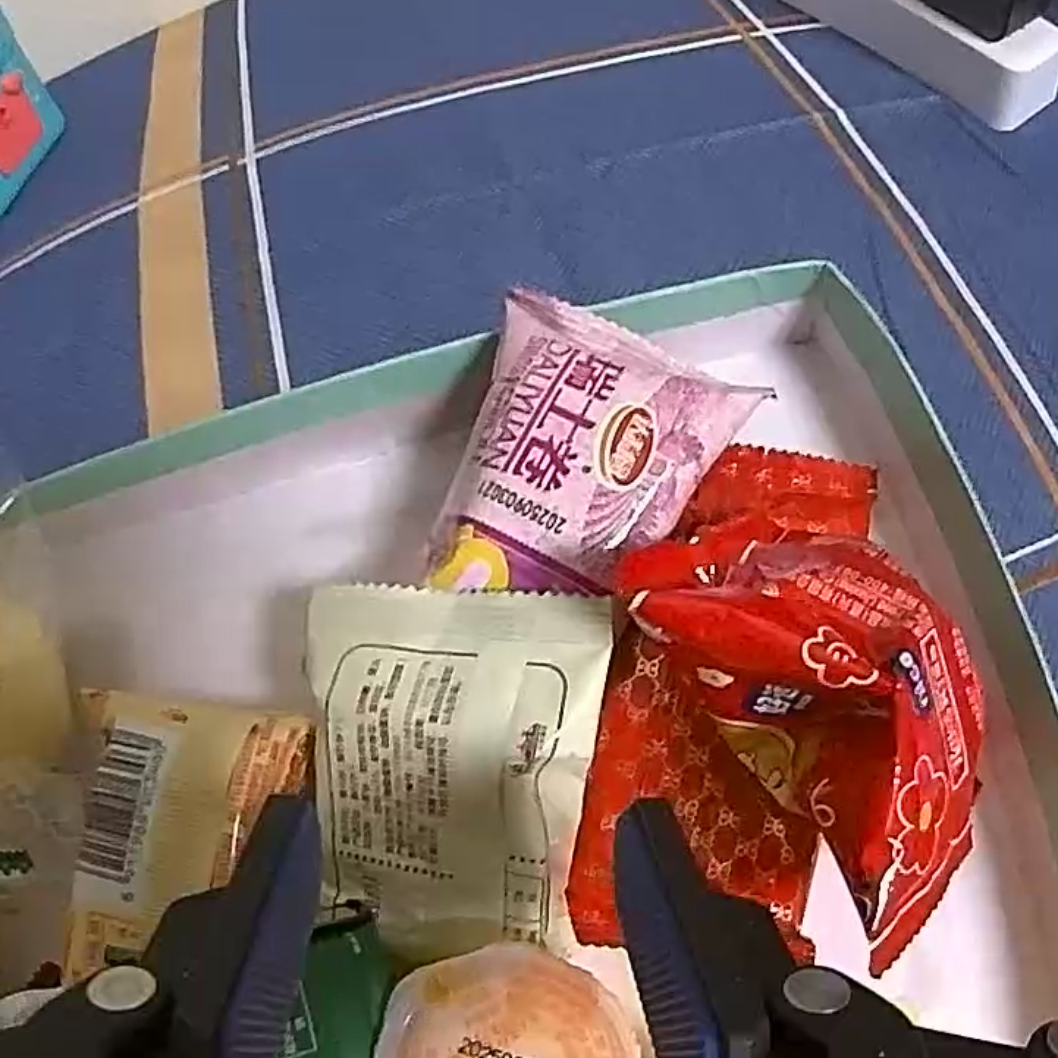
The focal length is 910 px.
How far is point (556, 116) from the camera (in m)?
0.281
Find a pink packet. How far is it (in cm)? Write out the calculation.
Location: (584, 445)
Endpoints: (478, 415), (686, 503)
Apparent span = √((686 - 478)² + (503 - 415)²) = 226 px
Physical span ≈ 4.7 cm
Depth = focal length · physical span / apparent span = 910 · 4.7 / 226 = 18.9 cm
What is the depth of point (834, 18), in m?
0.275
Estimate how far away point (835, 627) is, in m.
0.140
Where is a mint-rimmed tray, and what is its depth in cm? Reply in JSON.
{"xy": [922, 416], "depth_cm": 18.2}
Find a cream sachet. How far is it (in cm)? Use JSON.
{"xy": [455, 724], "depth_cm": 16.2}
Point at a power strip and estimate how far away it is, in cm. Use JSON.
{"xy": [913, 19], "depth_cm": 24.4}
